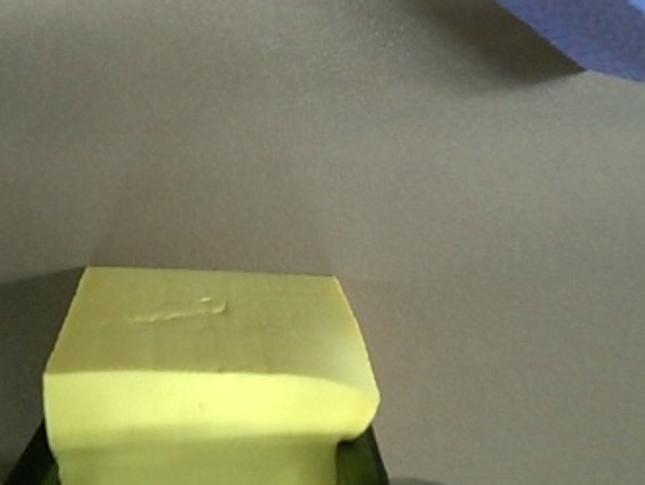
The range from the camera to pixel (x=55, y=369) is 13.1 cm.
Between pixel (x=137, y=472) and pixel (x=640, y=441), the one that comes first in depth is pixel (x=137, y=472).
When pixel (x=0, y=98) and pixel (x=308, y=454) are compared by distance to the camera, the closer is pixel (x=308, y=454).
